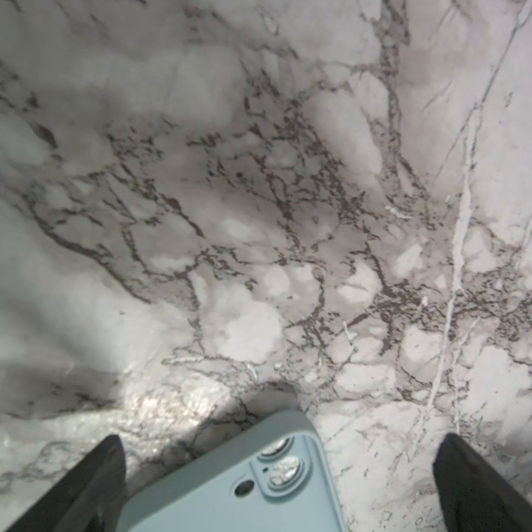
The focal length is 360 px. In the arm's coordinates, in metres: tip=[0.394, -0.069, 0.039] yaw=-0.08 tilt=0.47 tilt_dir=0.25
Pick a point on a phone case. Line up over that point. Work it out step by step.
Phone case: pixel (243, 509)
Going straight down, the gripper lands at: (231, 383)
Gap right in the image ≈ 0.002 m
Gap up in the image ≈ -0.054 m
Image right, in the arm's axes = (cos(yaw), sin(yaw)) = (cos(-0.08), sin(-0.08)) = (0.997, -0.080)
Image up, in the arm's axes = (-sin(yaw), cos(yaw)) = (0.080, 0.997)
Move = gap right × image right + gap up × image up = 0.002 × (0.997, -0.080) + (-0.054) × (0.080, 0.997) = (-0.002, -0.054) m
New position = tip + move = (0.394, -0.069) + (-0.002, -0.054) = (0.392, -0.123) m
Distance to move = √((-0.002)² + (-0.054)²) = 0.054 m
Lined up before the move (within 0.02 m)? 0.054 ≥ 0.02, so no
